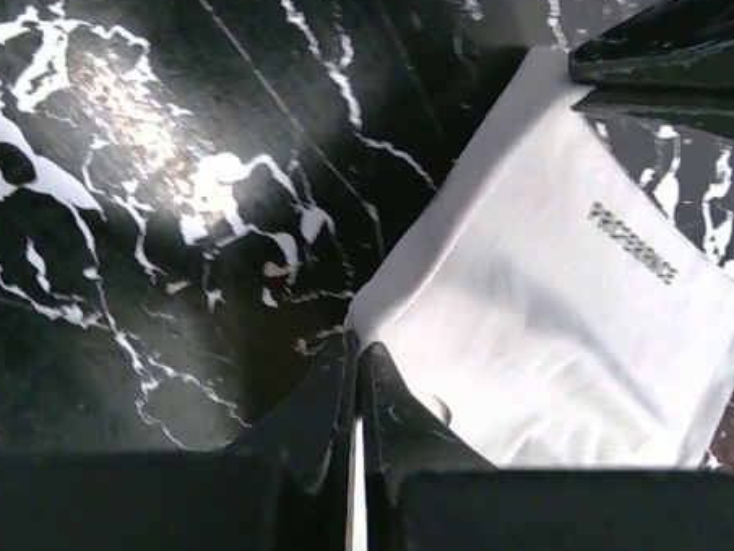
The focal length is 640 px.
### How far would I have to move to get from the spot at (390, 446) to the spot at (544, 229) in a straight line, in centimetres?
About 16.3 cm apart.

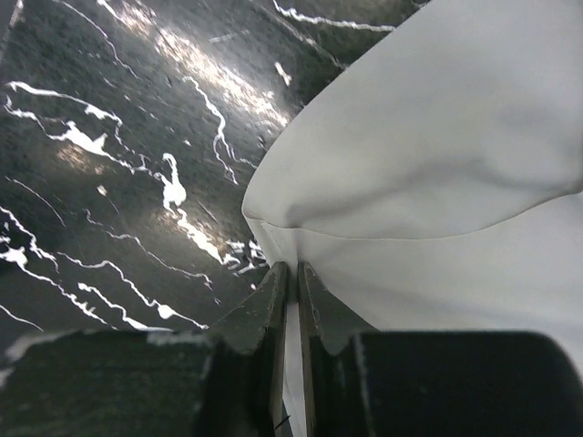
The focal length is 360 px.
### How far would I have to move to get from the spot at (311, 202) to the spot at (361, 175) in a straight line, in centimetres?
About 2.2 cm apart.

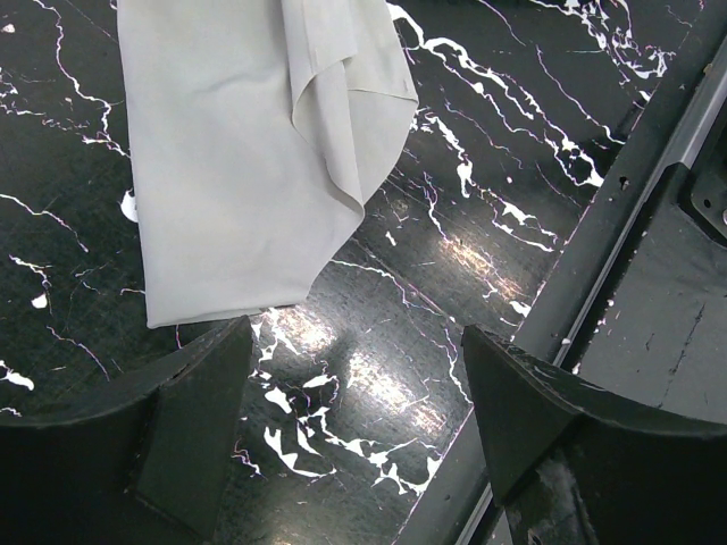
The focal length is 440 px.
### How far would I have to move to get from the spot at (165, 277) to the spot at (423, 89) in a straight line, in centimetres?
About 17.6 cm apart.

